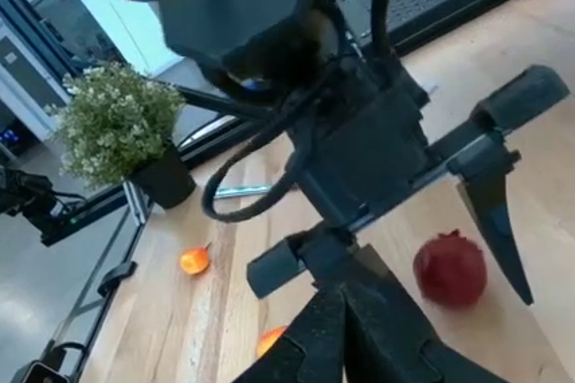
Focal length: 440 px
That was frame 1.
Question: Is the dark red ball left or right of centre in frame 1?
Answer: right

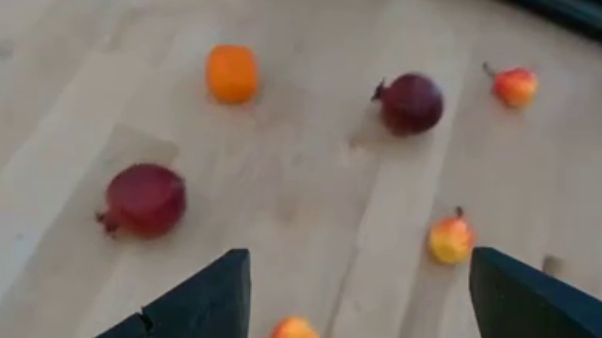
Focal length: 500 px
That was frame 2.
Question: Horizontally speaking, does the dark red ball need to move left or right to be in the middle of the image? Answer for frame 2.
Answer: right

